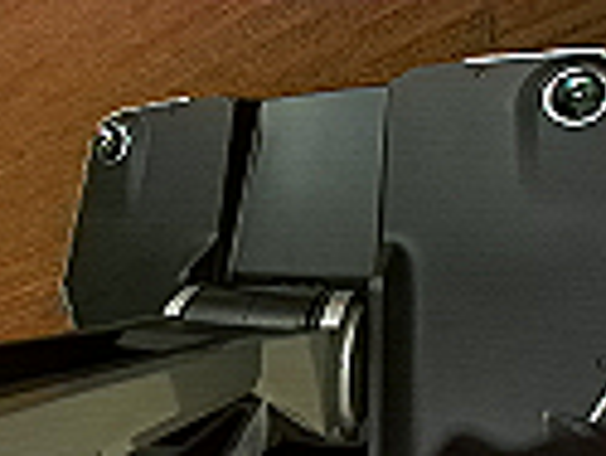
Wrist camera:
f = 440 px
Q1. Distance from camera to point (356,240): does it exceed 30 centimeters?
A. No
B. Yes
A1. B. Yes

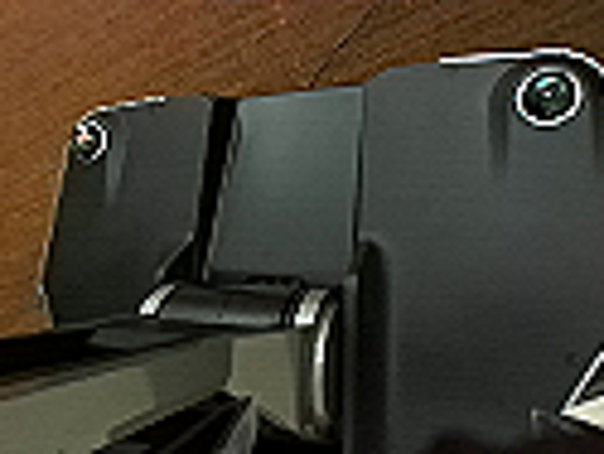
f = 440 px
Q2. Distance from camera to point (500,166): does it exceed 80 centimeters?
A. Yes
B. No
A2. B. No

